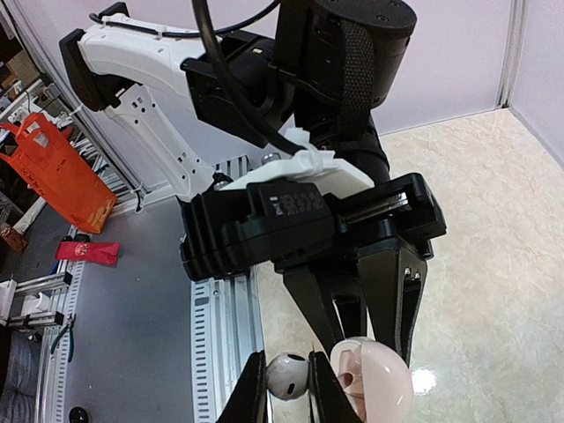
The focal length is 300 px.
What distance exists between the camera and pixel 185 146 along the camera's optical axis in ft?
1.37

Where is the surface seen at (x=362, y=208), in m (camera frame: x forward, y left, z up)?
(0.143, -0.039, 0.001)

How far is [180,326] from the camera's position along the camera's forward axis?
490 mm

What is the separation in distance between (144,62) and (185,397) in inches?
18.63

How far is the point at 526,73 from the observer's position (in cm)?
52.4

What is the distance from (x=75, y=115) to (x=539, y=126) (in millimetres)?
1097

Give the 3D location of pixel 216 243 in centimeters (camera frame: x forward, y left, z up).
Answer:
(7.8, 1.8, -0.9)

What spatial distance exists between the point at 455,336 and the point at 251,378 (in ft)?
1.36

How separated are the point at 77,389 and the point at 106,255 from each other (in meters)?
0.32

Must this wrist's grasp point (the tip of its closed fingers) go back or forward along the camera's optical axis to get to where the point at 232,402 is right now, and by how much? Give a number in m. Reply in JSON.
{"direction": "back", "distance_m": 0.030}

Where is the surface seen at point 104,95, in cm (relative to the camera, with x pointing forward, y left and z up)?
(31.3, 22.5, 14.4)

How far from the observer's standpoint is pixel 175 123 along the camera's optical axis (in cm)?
63.7

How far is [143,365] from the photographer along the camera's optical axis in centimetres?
45.5

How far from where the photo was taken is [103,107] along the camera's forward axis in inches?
13.02

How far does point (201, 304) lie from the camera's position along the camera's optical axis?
508mm

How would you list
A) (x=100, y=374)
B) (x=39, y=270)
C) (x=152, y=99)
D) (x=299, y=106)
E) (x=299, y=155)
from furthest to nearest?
(x=39, y=270)
(x=100, y=374)
(x=152, y=99)
(x=299, y=106)
(x=299, y=155)

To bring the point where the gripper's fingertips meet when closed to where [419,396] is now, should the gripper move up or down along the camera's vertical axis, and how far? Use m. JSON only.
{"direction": "down", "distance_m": 0.204}

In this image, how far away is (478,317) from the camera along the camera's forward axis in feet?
1.22

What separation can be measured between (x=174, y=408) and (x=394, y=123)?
2.492 ft

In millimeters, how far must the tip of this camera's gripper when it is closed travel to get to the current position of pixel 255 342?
386

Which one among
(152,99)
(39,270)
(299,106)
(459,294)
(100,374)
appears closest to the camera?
(299,106)

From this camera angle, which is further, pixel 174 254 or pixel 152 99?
pixel 174 254

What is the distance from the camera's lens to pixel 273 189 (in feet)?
0.29

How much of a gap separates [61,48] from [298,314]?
0.49 metres

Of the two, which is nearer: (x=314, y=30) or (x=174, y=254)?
(x=314, y=30)

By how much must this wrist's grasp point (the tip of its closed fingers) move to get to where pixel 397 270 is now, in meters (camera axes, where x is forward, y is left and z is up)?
(0.030, -0.048, 0.026)

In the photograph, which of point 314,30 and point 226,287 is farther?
point 226,287
